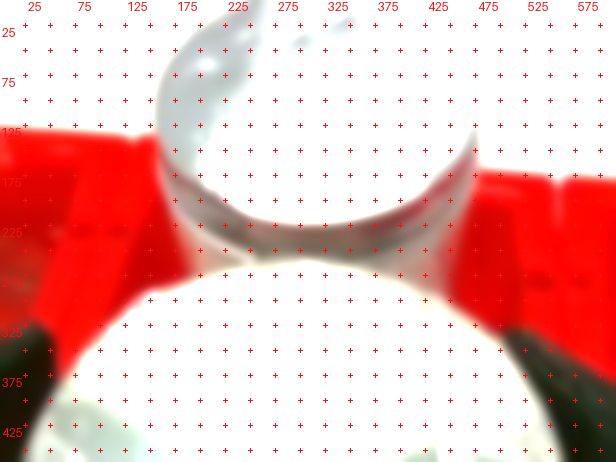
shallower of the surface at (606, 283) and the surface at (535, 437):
the surface at (535, 437)
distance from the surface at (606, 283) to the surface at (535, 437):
15.8 cm
